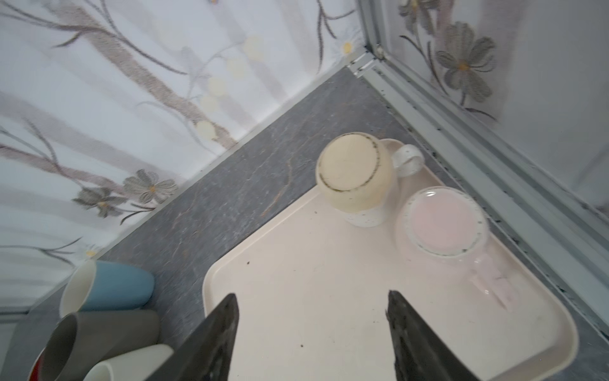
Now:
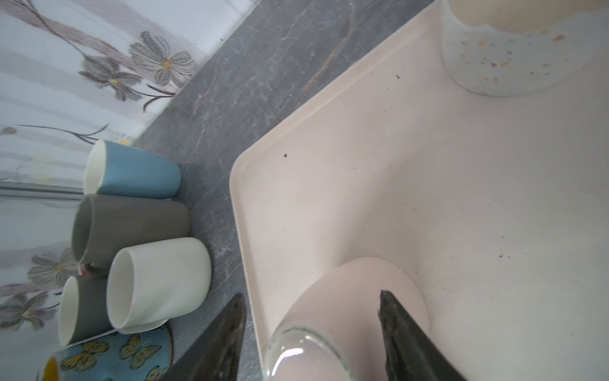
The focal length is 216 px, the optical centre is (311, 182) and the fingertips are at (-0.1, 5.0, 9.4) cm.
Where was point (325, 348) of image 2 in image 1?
out of view
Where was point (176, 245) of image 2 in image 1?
[149, 354]
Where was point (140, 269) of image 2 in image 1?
[116, 379]
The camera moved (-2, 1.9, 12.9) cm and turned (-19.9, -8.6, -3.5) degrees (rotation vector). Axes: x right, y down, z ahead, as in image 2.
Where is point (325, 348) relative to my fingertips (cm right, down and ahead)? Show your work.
Same point in image 1: out of view, so can't triangulate
Depth by eye ≈ 9.0 cm
Right of the camera ≈ 0.6 cm
Down from the camera ≈ 6.5 cm
From the fingertips = (right, down, depth) − fingertips = (0.6, 6.5, 9.0) − (-0.1, 5.0, 9.4) = (0.7, 1.5, -0.4) cm
Between the fingers? maybe
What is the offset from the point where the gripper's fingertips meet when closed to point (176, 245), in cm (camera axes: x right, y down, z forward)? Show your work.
Same point in image 1: (149, 354)
Lens distortion: small, but non-square pixels can throw off triangulation
Depth by eye ≈ 27.8 cm
Right of the camera ≈ -17.5 cm
Down from the camera ≈ 7.6 cm
From the fingertips = (right, down, depth) − fingertips = (-17.5, 7.6, 27.8) − (-0.1, 5.0, 9.4) = (-17.4, 2.6, 18.4) cm
Between the fingers? no
